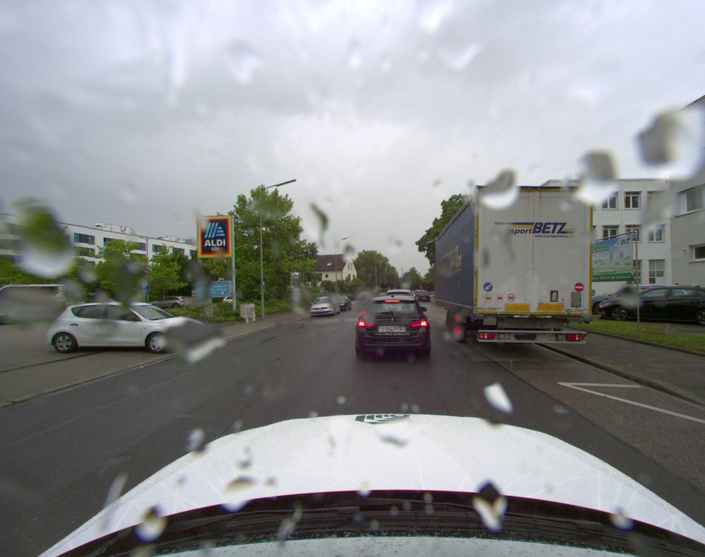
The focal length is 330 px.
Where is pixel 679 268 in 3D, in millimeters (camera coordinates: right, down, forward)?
(21171, -663, 19794)

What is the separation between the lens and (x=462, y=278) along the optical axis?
24.2 ft

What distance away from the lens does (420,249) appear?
1568 inches

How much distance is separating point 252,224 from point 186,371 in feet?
81.4

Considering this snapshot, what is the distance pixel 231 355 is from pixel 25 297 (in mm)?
26148

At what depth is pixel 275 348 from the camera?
9420 millimetres

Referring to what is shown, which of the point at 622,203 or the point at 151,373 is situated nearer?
the point at 151,373

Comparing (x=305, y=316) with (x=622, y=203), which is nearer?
(x=305, y=316)

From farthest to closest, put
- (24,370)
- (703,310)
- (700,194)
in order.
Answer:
1. (700,194)
2. (703,310)
3. (24,370)

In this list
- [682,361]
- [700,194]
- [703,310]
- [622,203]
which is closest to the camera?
[682,361]

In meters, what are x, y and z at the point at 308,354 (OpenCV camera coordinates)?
(-1.07, 1.87, 8.29)

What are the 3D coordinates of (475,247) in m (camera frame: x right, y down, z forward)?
(2.74, -0.67, 7.15)

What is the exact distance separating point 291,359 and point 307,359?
1.44ft

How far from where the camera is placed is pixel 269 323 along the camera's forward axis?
18.8 metres

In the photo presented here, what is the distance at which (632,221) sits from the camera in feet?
109

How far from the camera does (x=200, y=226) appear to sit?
813 inches

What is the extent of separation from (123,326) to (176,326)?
4.67 ft

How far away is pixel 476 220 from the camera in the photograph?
7.18 metres

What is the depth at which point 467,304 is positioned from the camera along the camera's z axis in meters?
7.74

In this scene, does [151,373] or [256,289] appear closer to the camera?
[151,373]

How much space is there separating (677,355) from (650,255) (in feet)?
120

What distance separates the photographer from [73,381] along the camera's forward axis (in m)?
7.11

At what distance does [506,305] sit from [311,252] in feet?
115
